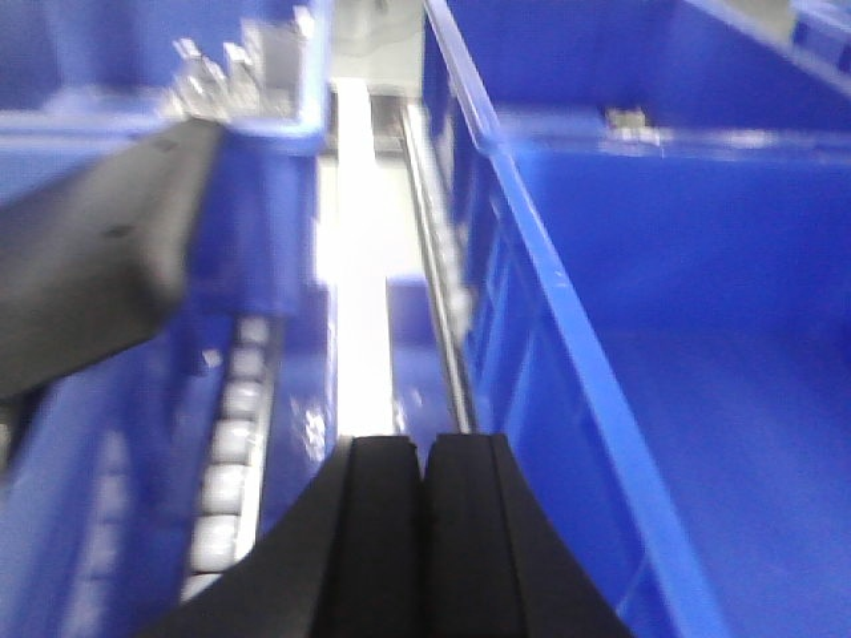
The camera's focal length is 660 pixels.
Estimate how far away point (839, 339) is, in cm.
56.1
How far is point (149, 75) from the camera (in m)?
0.873
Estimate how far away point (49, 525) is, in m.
0.230
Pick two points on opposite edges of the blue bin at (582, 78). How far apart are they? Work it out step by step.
True span ≈ 36.6 cm
Opposite edges: (431, 114), (763, 36)
Span in pixels = sqrt((763 - 431)^2 + (114 - 36)^2) = 341 px
